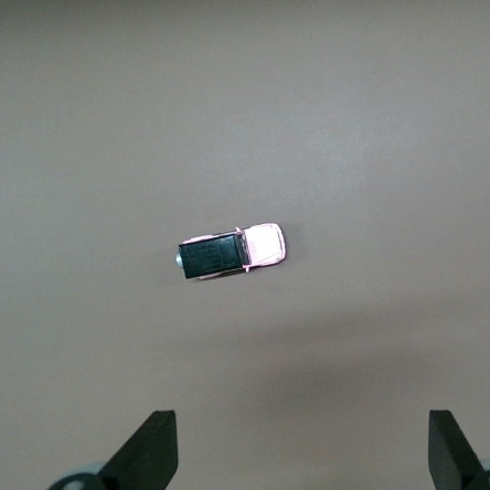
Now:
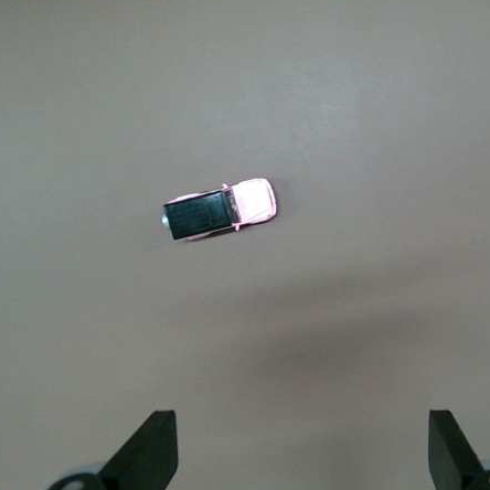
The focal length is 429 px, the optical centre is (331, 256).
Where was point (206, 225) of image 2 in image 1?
[218, 266]
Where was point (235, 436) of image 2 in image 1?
[233, 477]
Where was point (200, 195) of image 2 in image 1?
[213, 237]
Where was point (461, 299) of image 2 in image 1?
[462, 347]
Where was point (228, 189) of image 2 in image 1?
[241, 232]
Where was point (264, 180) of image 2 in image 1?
[275, 225]
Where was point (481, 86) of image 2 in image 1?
[483, 145]
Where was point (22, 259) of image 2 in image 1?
[39, 291]
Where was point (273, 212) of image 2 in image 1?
[282, 256]
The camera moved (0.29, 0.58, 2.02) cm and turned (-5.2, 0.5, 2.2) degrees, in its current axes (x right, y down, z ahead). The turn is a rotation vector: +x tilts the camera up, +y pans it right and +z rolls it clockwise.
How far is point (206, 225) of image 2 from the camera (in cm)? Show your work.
In image 1: (218, 266)
Lens distortion: small
With the camera's turn undone = (218, 266) rotated by (5.2, -0.5, -2.2) degrees = (214, 231)
Disparity in x = 214 - 206 = 8 px, too small to triangulate
Depth: about 49.7 cm
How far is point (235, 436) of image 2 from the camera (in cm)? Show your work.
In image 1: (233, 477)
Lens distortion: small
With the camera's turn undone = (233, 477) rotated by (5.2, -0.5, -2.2) degrees = (241, 434)
Disparity in x = 241 - 235 = 6 px, too small to triangulate
Depth: about 58.6 cm
